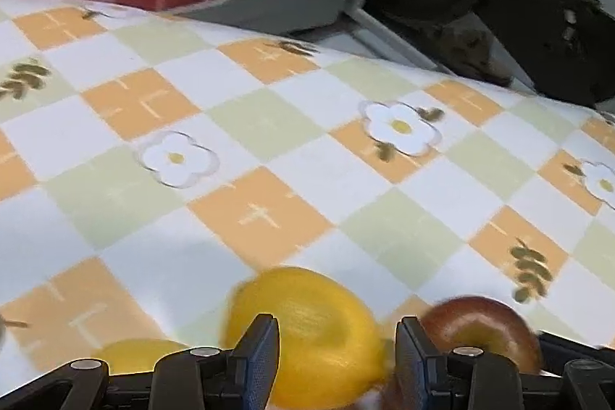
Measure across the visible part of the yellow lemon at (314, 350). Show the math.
Real size ≈ 6.0 cm
Edges: (257, 277), (354, 400)
Size in the image = sqrt((354 - 257)^2 + (400 - 277)^2) = 157 px
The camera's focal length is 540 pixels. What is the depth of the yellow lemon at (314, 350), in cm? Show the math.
Depth = focal length * real size / size in the image = 540 * 6.0 / 157 = 20.6 cm
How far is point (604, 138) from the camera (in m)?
0.455
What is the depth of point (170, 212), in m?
0.264
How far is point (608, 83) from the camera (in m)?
1.089
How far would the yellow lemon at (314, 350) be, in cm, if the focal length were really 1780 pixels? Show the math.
Depth = focal length * real size / size in the image = 1780 * 6.0 / 157 = 68.0 cm
